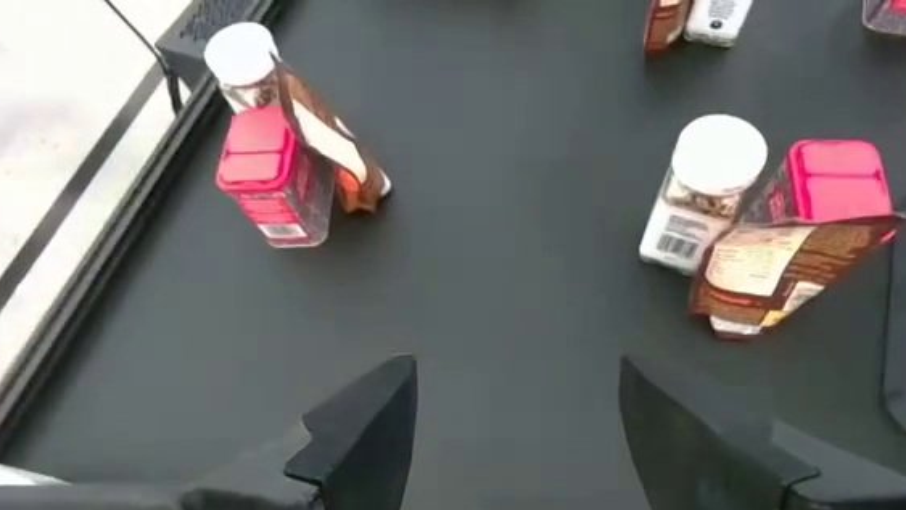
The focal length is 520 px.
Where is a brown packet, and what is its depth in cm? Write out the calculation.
Location: (361, 190)
Opposite edges: (275, 56), (376, 209)
Apparent size = √((376 - 275)² + (209 - 56)²) = 183 px
True size ≈ 12.1 cm
Distance = focal length × true size / apparent size = 520 × 12.1 / 183 = 34.4 cm
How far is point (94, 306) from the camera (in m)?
0.394
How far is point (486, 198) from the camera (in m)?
0.401
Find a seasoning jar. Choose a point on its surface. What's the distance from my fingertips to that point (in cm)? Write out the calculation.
Where the fingertips would meet: pixel (515, 386), depth ≈ 11.0 cm
Seasoning jar: pixel (718, 158), depth ≈ 27.4 cm
Forward = object depth - fingertip depth = 27.4 - 11.0 = 16.4 cm
Right of the fingertips ≈ 12.2 cm
Down from the fingertips ≈ -9.1 cm
Distance = √(forward² + right² + down²) = √(16.4² + 12.2² + (-9.1)²) = 22.4 cm
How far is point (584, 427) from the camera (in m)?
0.327
